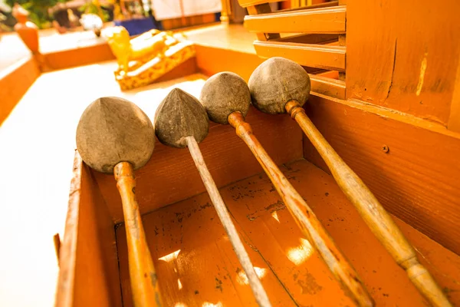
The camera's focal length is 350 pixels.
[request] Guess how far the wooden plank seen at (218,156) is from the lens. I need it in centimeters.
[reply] Depth: 58.8 centimeters.
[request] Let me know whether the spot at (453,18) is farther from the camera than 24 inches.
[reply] Nope.
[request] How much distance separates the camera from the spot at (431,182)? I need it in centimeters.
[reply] The spot at (431,182) sits about 43.8 centimeters away.
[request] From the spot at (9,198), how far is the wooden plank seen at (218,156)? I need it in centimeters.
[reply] Roughly 40.5 centimeters.
